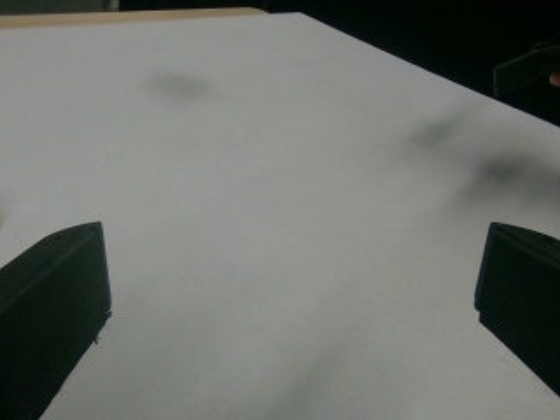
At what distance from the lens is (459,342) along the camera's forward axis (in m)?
0.199

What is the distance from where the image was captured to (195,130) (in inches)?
11.34

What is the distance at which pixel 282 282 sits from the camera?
0.198 meters

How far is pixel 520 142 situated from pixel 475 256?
0.256 meters

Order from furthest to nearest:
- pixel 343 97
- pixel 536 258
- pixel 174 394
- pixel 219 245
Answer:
pixel 343 97 → pixel 219 245 → pixel 174 394 → pixel 536 258

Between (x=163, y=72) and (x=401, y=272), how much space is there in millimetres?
275

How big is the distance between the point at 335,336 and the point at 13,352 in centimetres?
14.8

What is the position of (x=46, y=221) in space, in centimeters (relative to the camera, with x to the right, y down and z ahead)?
(-12.0, 0.6, 18.6)

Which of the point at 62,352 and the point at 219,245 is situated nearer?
the point at 62,352

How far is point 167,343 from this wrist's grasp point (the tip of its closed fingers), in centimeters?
8.4

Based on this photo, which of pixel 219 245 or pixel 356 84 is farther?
pixel 356 84

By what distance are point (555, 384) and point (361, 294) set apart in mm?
142

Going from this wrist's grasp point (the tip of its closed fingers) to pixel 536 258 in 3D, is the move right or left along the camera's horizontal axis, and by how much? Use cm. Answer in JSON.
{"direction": "right", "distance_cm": 4.0}

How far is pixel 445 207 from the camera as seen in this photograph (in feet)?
0.968

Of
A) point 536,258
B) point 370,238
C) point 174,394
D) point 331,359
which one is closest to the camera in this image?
point 536,258

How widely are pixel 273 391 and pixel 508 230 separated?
0.115 meters

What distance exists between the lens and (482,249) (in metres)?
0.266

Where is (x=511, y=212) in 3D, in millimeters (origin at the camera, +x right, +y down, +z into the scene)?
(186, 2, 316)

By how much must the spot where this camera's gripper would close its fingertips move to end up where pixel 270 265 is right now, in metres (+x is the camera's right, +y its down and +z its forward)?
(-0.009, 0.023, 0.092)

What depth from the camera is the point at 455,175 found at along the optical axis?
34.0 centimetres

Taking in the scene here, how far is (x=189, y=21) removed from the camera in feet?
1.568

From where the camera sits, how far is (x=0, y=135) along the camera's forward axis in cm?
22.6

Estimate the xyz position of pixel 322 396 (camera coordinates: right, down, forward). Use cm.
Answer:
(1.8, 7.7, 15.8)

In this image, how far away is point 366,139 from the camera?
1.145 ft

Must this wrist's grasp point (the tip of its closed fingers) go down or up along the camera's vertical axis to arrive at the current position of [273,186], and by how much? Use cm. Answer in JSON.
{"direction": "up", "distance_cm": 2.3}

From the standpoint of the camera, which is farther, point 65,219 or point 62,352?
point 65,219

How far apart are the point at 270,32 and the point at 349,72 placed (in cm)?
13.4
